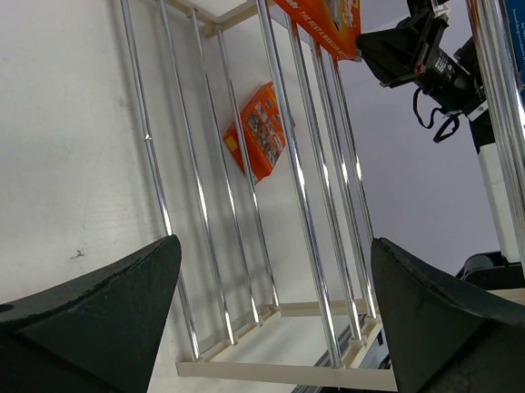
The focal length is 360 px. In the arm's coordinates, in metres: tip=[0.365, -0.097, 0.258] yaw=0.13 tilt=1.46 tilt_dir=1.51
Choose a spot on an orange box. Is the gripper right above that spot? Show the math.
Orange box: pixel (323, 6)
Where the gripper would land: (3, 296)
Gap right in the image: about 0.098 m
Gap up in the image: about 0.288 m
Image right, in the arm's axes = (cos(yaw), sin(yaw)) = (cos(0.13), sin(0.13)) = (0.992, 0.130)
Image up, in the arm's axes = (-sin(yaw), cos(yaw)) = (-0.130, 0.992)
Move = gap right * image right + gap up * image up = 0.098 * (0.992, 0.130) + 0.288 * (-0.130, 0.992) = (0.060, 0.298) m
New position = tip + move = (0.365, -0.097) + (0.060, 0.298) = (0.425, 0.201) m
Distance to move = sqrt(0.060^2 + 0.298^2) = 0.304 m
Lined up (within 0.02 m)? 0.304 >= 0.02, so no
